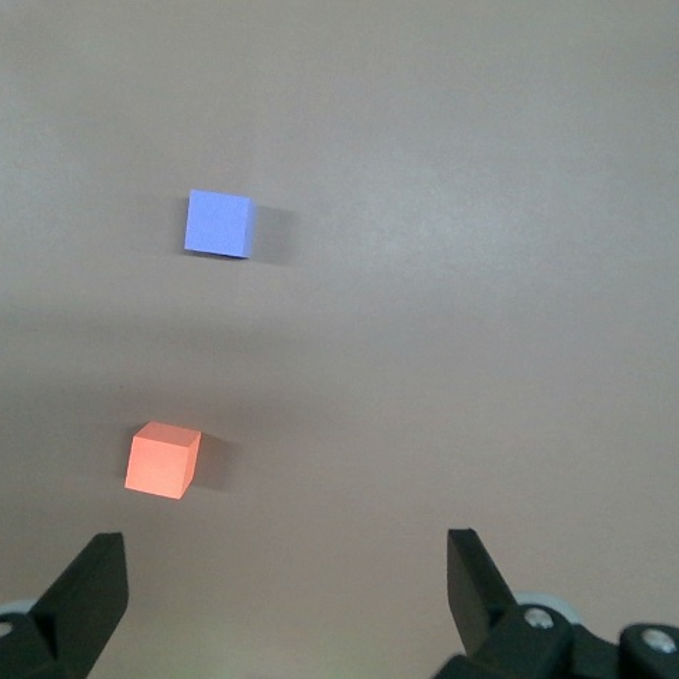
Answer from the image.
What lateral offset separates the purple block from the gripper's fingertips?
A: 9.1cm to the left
B: 9.1cm to the right
Answer: A
How far ahead of the fingertips, in the direction they point, is the purple block?
A: 40.9cm
B: 22.6cm
C: 12.5cm
Answer: A
Point the gripper at the purple block: going by the camera picture, up or down?
A: up
B: down
Answer: A
